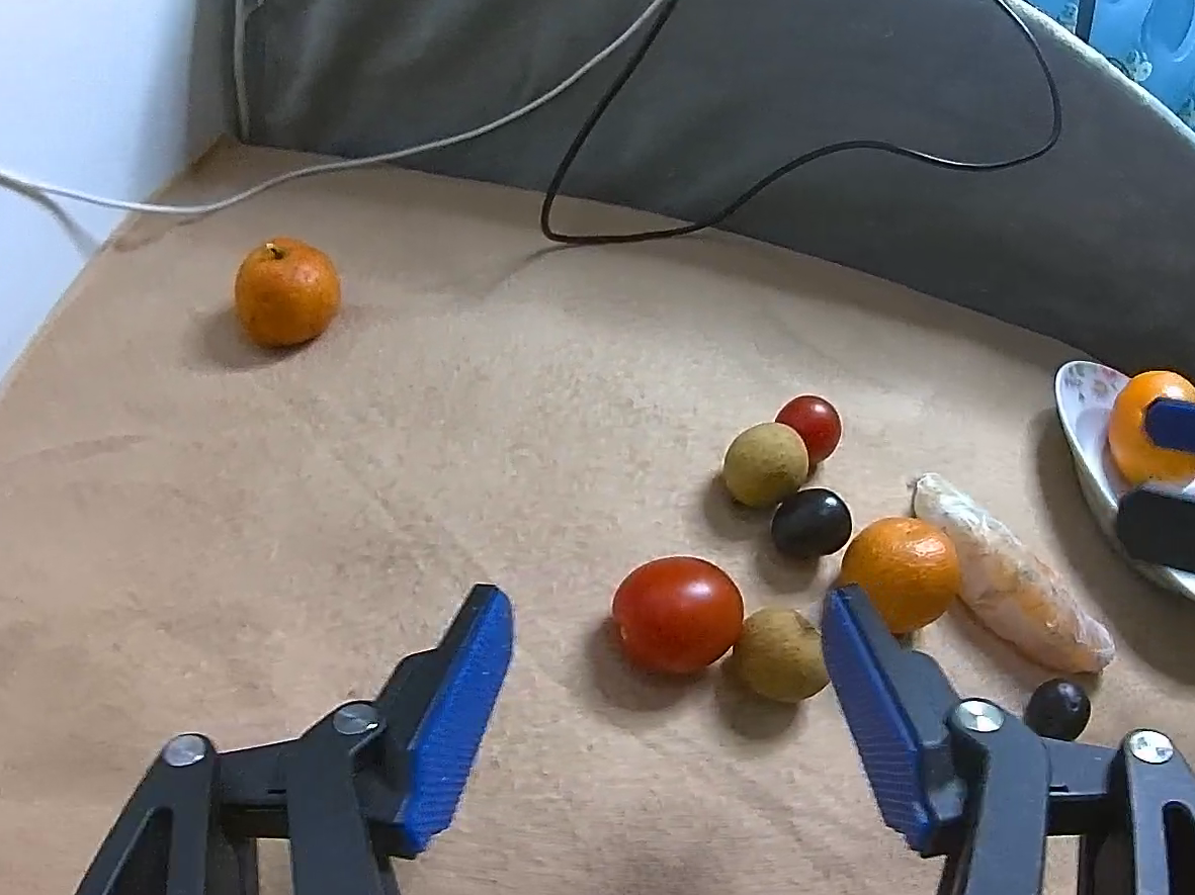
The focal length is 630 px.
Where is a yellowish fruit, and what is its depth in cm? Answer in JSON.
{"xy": [767, 462], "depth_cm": 19.1}
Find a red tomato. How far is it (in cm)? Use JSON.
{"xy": [677, 609], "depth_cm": 14.5}
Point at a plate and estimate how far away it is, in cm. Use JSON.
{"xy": [1087, 389], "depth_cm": 30.1}
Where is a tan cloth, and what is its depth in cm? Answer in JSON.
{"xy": [182, 527], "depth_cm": 13.4}
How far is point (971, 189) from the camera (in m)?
0.305
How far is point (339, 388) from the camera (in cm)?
18.5
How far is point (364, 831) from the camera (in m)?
0.052
